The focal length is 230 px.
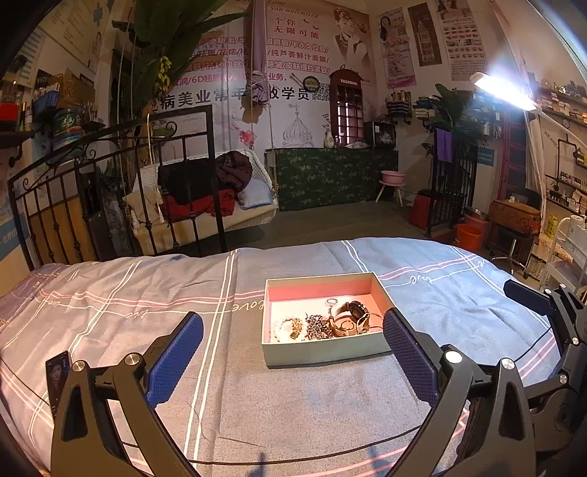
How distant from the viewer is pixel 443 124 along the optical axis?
185.1 cm

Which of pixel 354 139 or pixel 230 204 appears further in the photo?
pixel 354 139

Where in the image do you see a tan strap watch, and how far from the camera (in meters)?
(350, 316), 0.358 meters

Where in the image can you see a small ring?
(332, 302)

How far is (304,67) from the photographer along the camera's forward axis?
7.802ft

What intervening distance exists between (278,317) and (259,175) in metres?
1.738

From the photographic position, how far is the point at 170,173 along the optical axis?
1.514 metres

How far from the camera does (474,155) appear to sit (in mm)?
1818

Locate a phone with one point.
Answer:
(58, 378)

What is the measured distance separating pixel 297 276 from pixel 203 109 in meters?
0.840

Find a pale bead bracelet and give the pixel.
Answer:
[284,327]

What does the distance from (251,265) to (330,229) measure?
165.3 centimetres

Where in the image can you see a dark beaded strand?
(316, 326)

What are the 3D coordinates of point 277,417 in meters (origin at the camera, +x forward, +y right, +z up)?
(0.204, -0.018, -0.194)

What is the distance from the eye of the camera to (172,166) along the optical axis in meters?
1.526

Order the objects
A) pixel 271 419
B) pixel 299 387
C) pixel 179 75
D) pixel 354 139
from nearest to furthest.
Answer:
pixel 271 419 → pixel 299 387 → pixel 179 75 → pixel 354 139

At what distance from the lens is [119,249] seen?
1539 mm

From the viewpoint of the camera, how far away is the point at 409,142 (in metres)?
2.739

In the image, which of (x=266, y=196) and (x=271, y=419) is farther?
(x=266, y=196)

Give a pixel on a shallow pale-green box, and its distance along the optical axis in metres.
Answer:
(323, 354), 0.273 metres

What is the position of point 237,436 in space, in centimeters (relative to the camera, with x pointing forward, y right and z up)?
(17.6, -6.0, -20.6)

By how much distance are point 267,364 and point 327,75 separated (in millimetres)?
3512

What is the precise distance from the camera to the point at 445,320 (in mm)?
318
